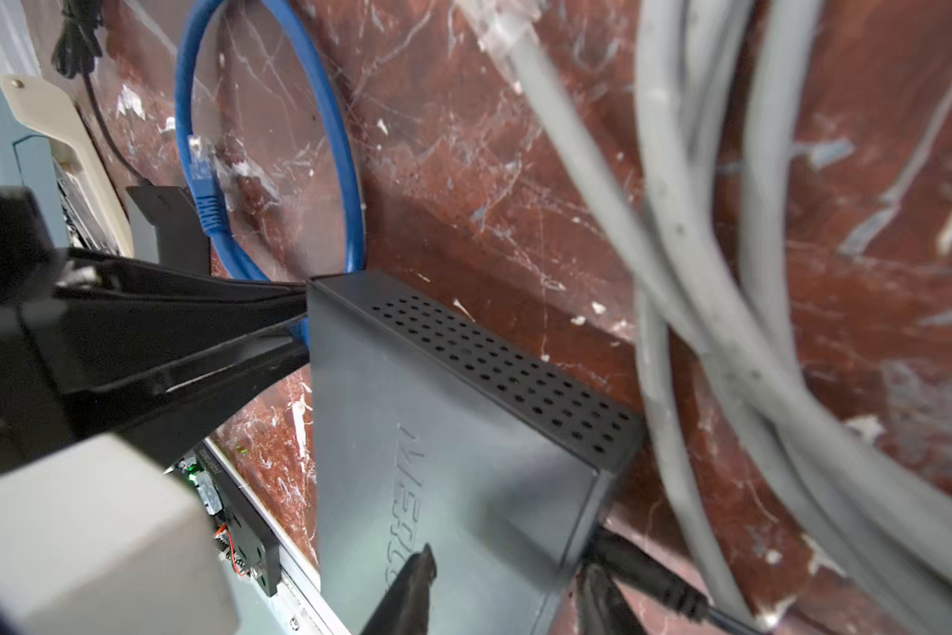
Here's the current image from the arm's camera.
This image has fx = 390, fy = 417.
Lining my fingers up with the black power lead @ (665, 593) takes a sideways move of 1.5 inches to the right.
